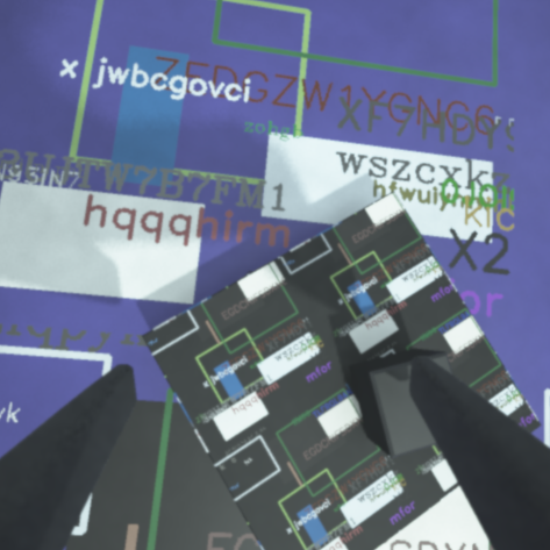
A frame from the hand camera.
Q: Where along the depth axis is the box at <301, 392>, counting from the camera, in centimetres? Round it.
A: The box at <301, 392> sits about 18 cm away.
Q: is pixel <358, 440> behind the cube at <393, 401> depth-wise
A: Yes.
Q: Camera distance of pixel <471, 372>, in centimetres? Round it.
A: Pixel <471, 372> sits about 19 cm away.
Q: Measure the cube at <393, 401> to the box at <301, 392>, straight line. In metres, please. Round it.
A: Somewhere around 0.04 m.
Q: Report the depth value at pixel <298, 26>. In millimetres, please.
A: I'd estimate 229 mm.
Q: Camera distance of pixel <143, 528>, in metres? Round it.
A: Looks like 0.19 m.
